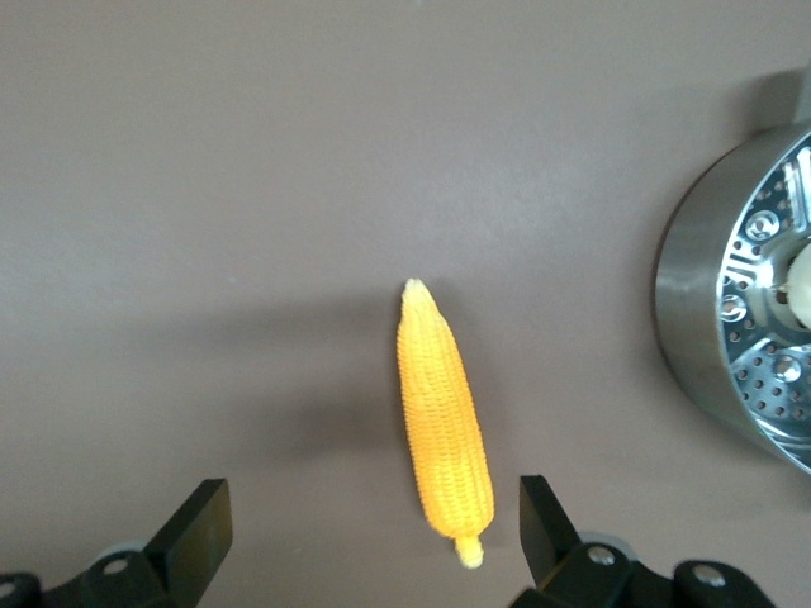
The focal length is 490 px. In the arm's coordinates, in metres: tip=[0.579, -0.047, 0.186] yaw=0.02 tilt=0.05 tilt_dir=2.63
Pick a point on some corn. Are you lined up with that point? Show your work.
Corn: at (454, 487)
Spot straight below the gripper: (400, 376)
Error right in the picture ~ 0.034 m
Error up in the picture ~ -0.069 m
Picture right, in the arm's axes = (cos(yaw), sin(yaw)) = (cos(0.02), sin(0.02)) = (1.000, 0.020)
Picture up, in the arm's axes = (-sin(yaw), cos(yaw)) = (-0.020, 1.000)
Move = error right * picture right + error up * picture up = 0.034 * (1.000, 0.020) + (-0.069) * (-0.020, 1.000) = (0.035, -0.068) m
Target = tip + move = (0.579, -0.047) + (0.035, -0.068) = (0.614, -0.115) m
Length of the move = sqrt(0.035**2 + (-0.068)**2) = 0.076 m
Lined up (within 0.02 m)? 0.076 >= 0.02, so no
